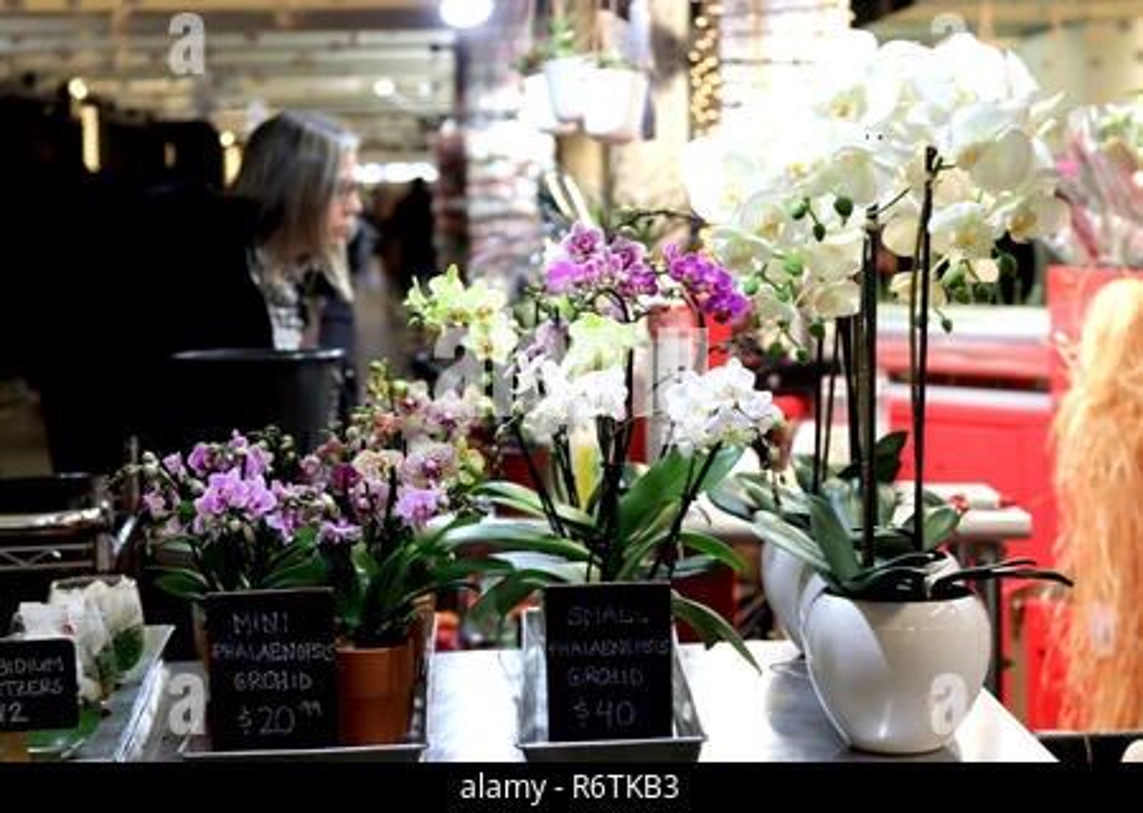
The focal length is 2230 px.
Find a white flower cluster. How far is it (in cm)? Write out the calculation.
Location: (877, 163)
Opposite edges: (699, 214), (1060, 118)
Size in the image = sqrt((1060 - 699)^2 + (214 - 118)^2) = 374 px
Real size ≈ 37.6 cm
Distance from the camera = focal length * real size / size in the image = 2230 * 37.6 / 374 = 224.2 cm
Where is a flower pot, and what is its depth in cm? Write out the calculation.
Location: (897, 669)
Opposite edges: (808, 664), (986, 669)
Size in the image = sqrt((986 - 808)^2 + (669 - 664)^2) = 178 px
Real size ≈ 18.5 cm
Distance from the camera = focal length * real size / size in the image = 2230 * 18.5 / 178 = 231.8 cm
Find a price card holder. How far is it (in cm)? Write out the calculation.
Location: (273, 669)
Opposite edges: (270, 590), (275, 748)
Size in the image = sqrt((275 - 270)^2 + (748 - 590)^2) = 158 px
Real size ≈ 15.9 cm
Distance from the camera = focal length * real size / size in the image = 2230 * 15.9 / 158 = 224.4 cm
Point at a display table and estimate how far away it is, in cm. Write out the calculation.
Location: (712, 687)
Opposite edges: (163, 702), (1047, 755)
Size in the image = sqrt((1047 - 163)^2 + (755 - 702)^2) = 886 px
Real size ≈ 99.3 cm
Distance from the camera = focal length * real size / size in the image = 2230 * 99.3 / 886 = 249.9 cm
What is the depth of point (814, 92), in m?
2.252
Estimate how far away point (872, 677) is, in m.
2.317
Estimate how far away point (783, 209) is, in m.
2.280
